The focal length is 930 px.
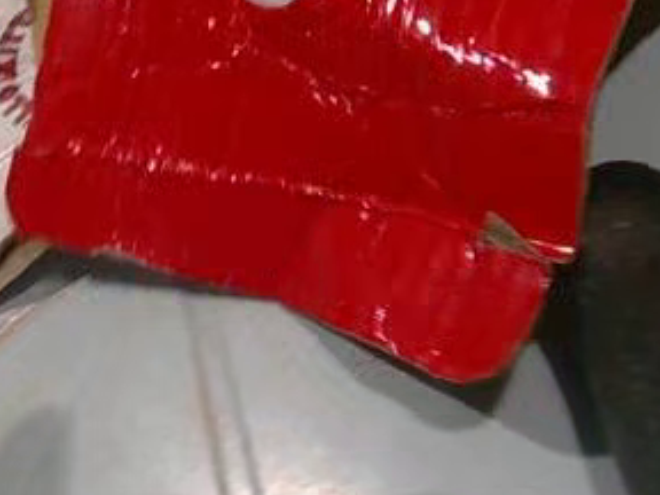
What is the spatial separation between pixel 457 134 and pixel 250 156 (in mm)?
36

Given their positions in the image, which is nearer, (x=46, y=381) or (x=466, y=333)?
(x=466, y=333)

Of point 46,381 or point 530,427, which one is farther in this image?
point 46,381

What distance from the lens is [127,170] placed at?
0.15 m

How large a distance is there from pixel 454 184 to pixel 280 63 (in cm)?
3.5

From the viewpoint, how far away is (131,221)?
14.6 cm

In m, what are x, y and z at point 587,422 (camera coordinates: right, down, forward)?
(0.026, 0.018, 0.104)

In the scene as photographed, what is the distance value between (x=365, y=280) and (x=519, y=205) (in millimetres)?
23

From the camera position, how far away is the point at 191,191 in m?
0.14

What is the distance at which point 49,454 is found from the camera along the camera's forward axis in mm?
141

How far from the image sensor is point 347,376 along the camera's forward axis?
0.398 feet

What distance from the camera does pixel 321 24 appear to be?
0.400 feet

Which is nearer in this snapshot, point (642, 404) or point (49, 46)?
point (642, 404)

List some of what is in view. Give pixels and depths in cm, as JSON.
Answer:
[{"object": "red carton", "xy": [312, 104], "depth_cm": 12.6}]

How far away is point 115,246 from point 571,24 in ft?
0.26

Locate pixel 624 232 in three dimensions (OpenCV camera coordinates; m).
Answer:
(0.028, -0.002, 0.095)

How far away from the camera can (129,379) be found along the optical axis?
0.463 feet

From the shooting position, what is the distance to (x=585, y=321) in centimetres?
10.5
